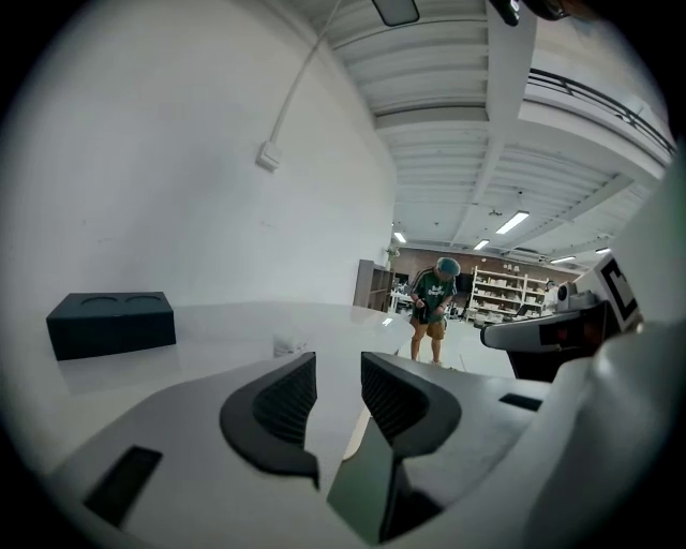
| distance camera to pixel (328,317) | 602 mm. |
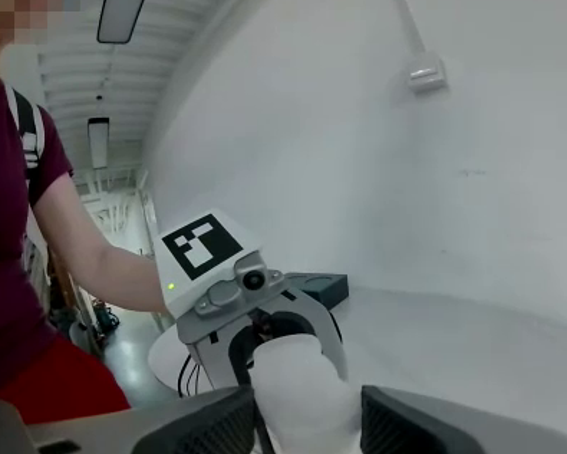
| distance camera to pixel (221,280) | 173 mm. |
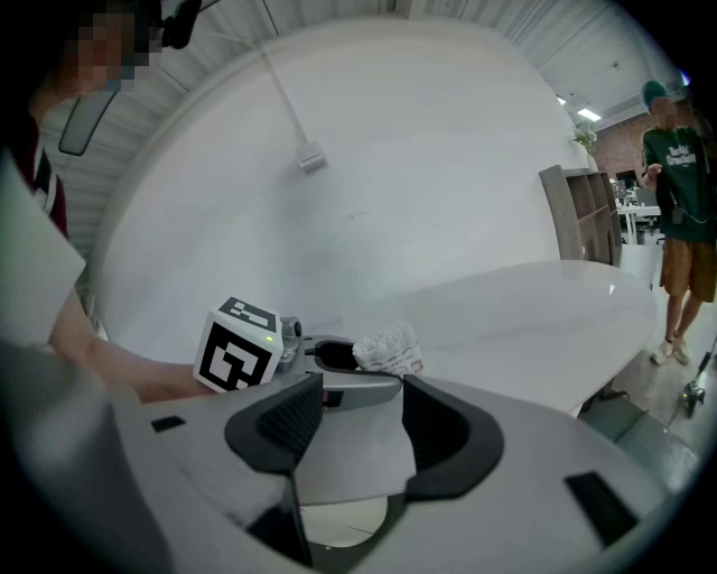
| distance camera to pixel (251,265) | 585 mm. |
